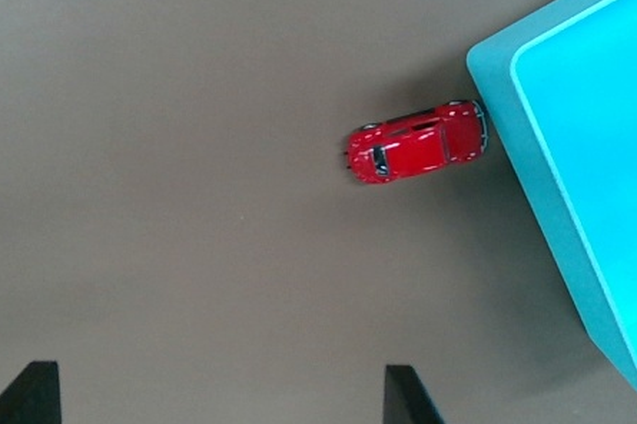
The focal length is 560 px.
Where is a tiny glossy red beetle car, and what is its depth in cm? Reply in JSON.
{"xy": [418, 143], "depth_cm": 41.5}
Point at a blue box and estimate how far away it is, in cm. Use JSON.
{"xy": [599, 86], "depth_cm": 44.0}
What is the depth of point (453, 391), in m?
0.515
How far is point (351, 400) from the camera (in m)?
0.512
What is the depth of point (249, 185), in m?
0.451
